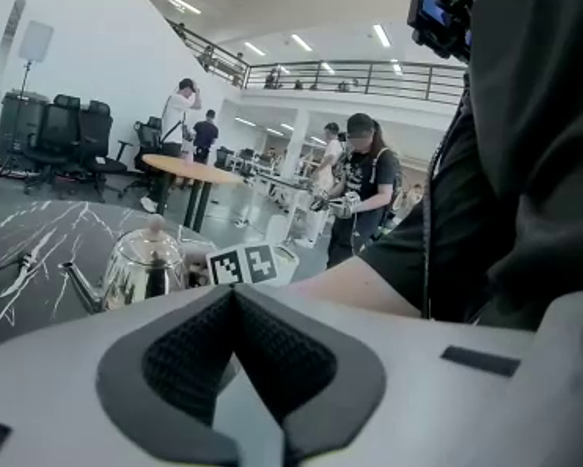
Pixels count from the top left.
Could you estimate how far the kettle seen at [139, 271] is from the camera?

about 0.9 feet

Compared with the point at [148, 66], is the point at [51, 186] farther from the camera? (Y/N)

N

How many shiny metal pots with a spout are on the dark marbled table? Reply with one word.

One

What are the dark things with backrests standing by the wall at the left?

Black office chairs

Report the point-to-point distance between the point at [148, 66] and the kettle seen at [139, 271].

about 13.9 feet

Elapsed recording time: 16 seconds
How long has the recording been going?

The recording has been going for 16 seconds.

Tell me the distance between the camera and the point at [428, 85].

about 13.0 feet

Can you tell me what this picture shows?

A gripper's view of a large bright indoor space, with a shiny kettle on a dark marbled table, a person's arm close by, and several people, chairs and tables in the background.

